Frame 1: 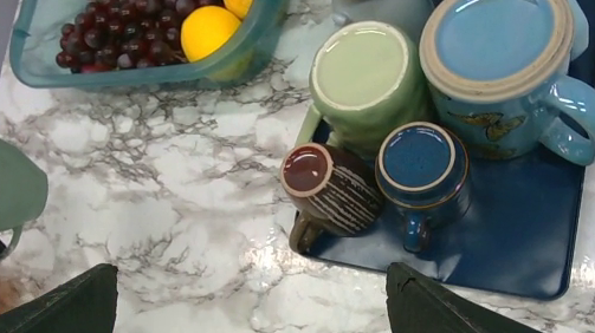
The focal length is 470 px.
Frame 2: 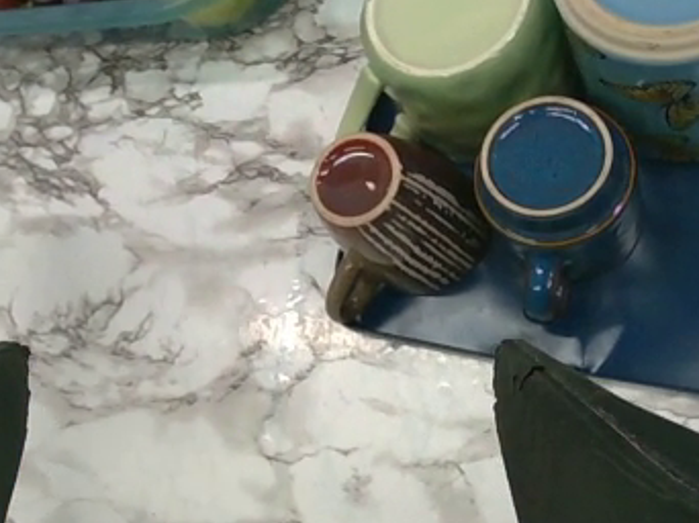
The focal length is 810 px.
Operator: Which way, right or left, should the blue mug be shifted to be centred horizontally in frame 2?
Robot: Left.
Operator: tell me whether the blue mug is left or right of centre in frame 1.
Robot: Right.
